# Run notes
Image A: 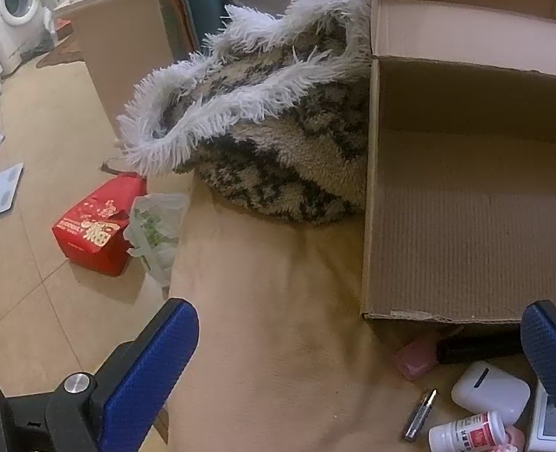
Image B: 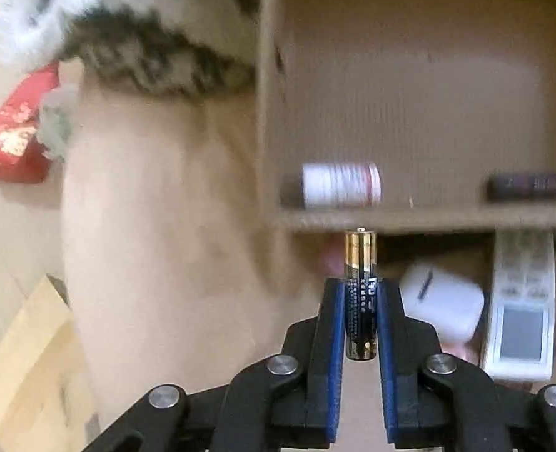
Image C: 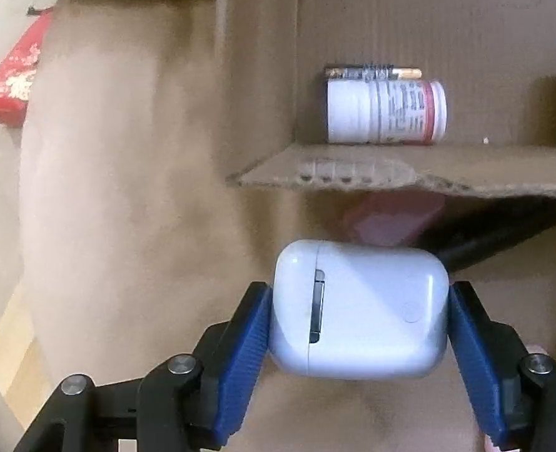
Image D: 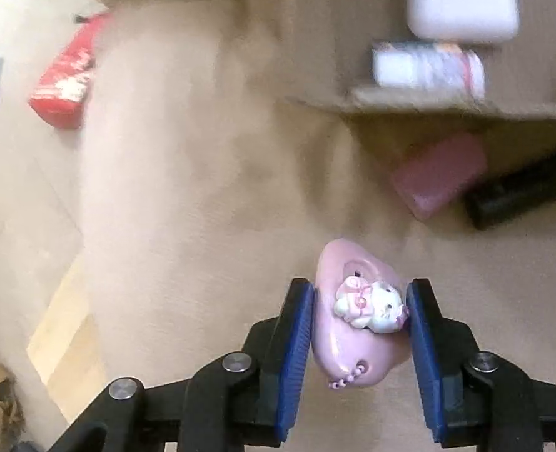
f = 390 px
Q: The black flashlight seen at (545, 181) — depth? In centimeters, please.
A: 13.4 cm
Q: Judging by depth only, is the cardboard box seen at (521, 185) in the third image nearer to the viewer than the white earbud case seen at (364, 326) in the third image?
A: yes
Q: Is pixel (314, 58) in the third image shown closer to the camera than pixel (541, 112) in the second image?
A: yes
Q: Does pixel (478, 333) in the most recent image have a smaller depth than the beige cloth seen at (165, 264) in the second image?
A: yes
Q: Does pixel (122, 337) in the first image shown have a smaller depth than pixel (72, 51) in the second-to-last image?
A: no
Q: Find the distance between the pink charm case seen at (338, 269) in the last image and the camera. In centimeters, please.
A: 11.7 cm
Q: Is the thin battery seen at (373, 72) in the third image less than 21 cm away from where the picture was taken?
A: yes
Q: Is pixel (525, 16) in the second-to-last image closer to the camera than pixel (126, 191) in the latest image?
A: yes
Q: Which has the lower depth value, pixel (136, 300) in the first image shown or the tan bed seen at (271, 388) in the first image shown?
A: the tan bed seen at (271, 388) in the first image shown
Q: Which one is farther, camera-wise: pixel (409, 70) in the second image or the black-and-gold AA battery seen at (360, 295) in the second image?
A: pixel (409, 70) in the second image
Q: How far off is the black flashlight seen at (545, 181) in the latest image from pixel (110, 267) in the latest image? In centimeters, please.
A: 21.8 cm
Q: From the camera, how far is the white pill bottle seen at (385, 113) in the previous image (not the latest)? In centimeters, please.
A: 13.8 cm
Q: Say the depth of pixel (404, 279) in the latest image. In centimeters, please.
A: 15.3 cm
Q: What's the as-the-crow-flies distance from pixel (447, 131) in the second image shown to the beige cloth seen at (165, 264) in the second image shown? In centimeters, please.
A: 21.5 cm
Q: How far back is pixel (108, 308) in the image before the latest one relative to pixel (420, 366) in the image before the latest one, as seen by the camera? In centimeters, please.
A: 6.5 cm
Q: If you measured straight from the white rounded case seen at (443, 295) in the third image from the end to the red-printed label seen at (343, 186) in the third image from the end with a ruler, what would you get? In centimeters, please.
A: 9.1 cm
